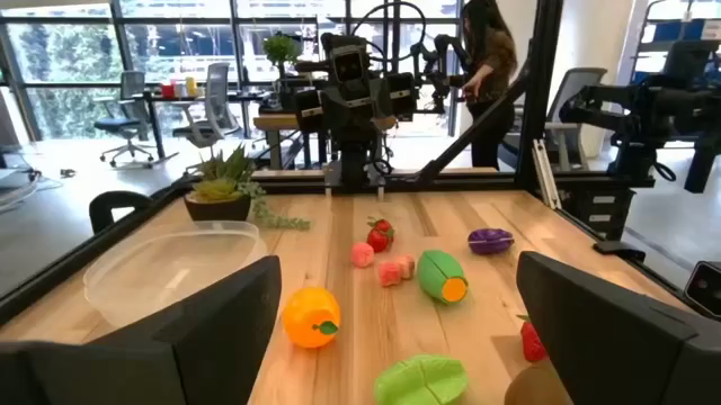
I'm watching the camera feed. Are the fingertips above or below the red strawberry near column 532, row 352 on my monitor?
Above.
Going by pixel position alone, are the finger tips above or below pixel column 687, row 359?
Above.
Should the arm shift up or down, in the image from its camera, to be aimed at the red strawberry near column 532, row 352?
down
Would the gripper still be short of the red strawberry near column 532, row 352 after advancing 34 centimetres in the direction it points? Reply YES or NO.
NO.
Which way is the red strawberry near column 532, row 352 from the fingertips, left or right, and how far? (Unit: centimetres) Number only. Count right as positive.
14
